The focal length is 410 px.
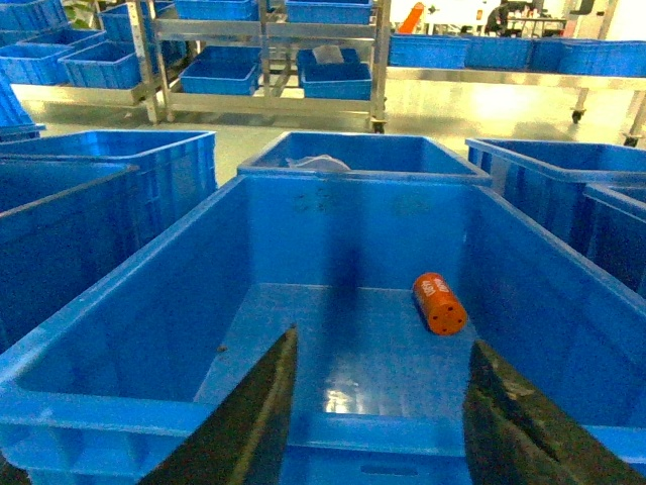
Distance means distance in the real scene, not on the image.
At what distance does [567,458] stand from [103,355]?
0.223 meters

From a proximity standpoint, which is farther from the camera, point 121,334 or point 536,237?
point 536,237

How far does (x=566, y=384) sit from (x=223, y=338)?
33.1 centimetres

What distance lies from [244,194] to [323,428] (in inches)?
16.00

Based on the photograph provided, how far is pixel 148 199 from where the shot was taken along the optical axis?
653 millimetres

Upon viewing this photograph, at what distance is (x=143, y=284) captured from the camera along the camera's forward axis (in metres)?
0.260

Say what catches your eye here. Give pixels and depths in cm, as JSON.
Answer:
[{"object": "orange cap", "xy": [439, 303], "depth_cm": 45.8}]

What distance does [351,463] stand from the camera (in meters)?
0.152

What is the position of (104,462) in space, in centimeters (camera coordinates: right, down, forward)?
(-9.1, 8.5, 16.3)

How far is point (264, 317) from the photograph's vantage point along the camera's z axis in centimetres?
49.8

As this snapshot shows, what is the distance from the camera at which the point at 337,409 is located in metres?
0.375

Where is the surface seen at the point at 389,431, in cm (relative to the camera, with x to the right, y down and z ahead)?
(2.1, 6.6, 14.8)

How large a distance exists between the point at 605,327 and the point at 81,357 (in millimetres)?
299

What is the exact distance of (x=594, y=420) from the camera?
0.258m

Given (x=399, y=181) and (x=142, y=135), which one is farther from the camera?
(x=142, y=135)

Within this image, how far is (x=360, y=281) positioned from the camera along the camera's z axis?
1.869 ft

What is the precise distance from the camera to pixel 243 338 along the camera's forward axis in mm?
457

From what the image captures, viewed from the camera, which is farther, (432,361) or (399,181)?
(399,181)
